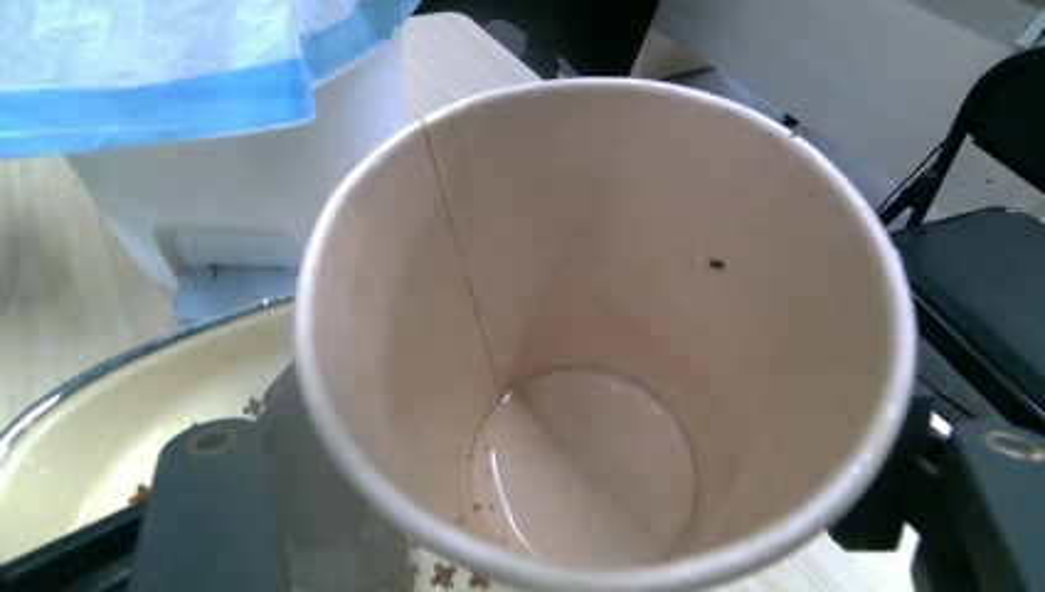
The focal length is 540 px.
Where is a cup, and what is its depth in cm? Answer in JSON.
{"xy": [602, 334], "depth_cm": 15.8}
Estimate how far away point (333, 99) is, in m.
0.244
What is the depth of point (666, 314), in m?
0.134
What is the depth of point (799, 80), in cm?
143.0
